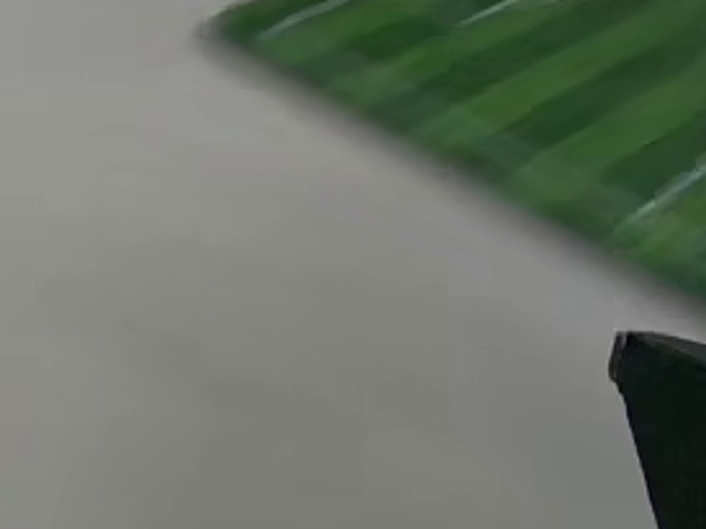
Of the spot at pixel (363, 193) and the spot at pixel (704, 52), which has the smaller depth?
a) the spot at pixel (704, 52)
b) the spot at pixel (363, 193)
b) the spot at pixel (363, 193)
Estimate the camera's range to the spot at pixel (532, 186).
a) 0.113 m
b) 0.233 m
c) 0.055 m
b) 0.233 m
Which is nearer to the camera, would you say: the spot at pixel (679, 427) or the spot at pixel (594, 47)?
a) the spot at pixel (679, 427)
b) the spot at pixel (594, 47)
a) the spot at pixel (679, 427)
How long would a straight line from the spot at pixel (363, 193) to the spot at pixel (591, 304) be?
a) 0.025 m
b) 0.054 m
b) 0.054 m
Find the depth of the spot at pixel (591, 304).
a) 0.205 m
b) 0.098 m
a) 0.205 m
